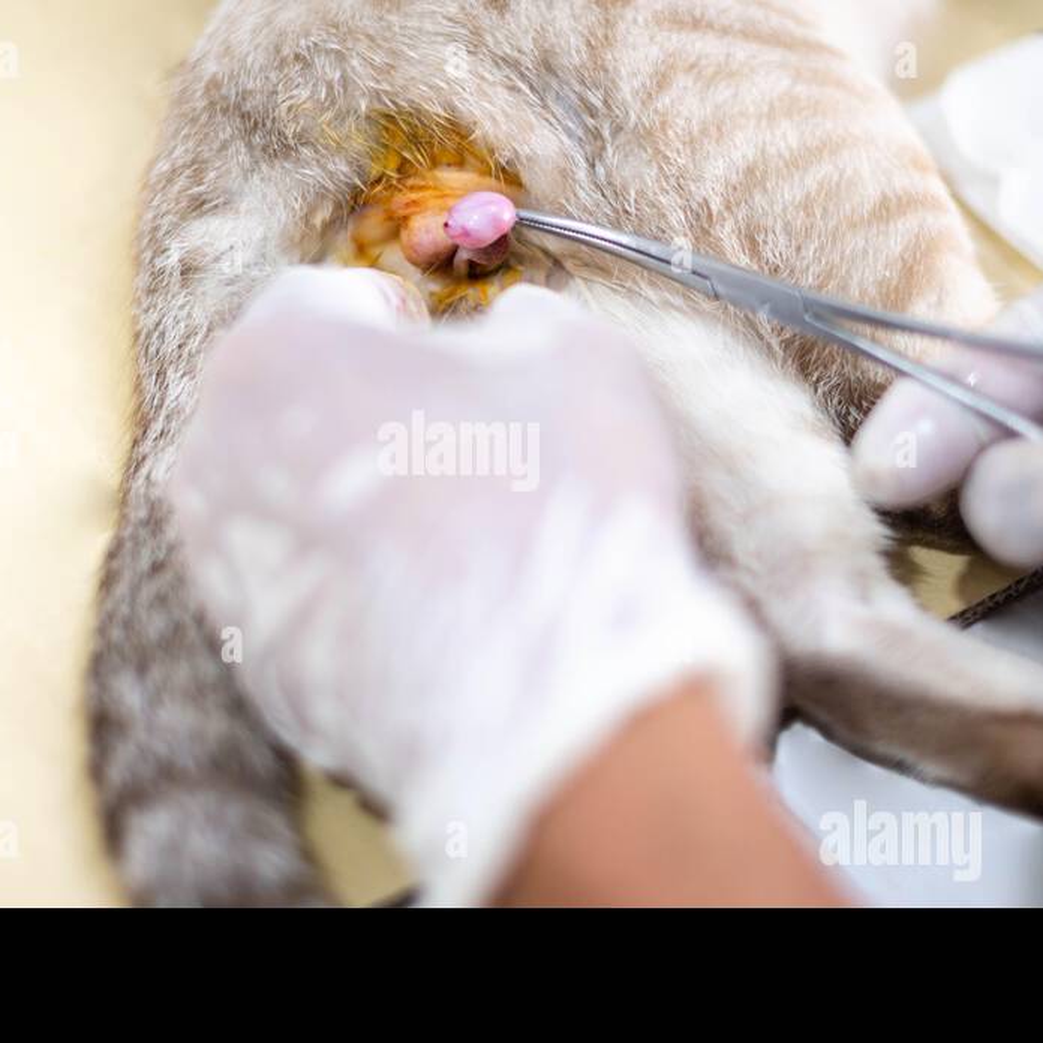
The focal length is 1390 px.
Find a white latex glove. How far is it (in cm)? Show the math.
Location: (451, 562)
Edge pixels: (258, 298), (592, 750)
Span in the image = √((592 − 258)² + (750 − 298)²) = 562 px
Real span ≈ 10.5 cm
Depth = focal length × real span ÷ span in the image = 1390 × 10.5 ÷ 562 = 26.0 cm
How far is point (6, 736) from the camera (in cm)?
35.1
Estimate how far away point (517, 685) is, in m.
0.242
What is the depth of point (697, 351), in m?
0.372
